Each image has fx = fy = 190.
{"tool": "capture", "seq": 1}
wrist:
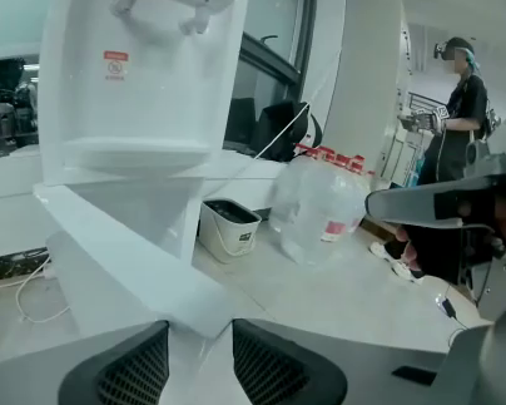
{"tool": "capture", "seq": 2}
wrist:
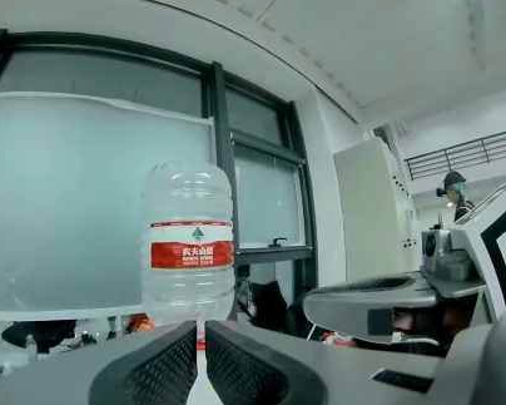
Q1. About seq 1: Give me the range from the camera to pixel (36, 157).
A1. 0.283 m

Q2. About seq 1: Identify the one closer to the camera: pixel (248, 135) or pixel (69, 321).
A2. pixel (69, 321)

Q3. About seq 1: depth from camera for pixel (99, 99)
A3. 0.185 m

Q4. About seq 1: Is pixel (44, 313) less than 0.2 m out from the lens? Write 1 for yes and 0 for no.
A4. 0

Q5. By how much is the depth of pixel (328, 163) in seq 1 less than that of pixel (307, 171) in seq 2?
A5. 0.872 m

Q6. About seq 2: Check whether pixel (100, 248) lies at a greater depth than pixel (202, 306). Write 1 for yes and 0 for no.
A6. 1

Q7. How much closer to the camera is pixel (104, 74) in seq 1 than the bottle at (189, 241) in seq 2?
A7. 0.176 m

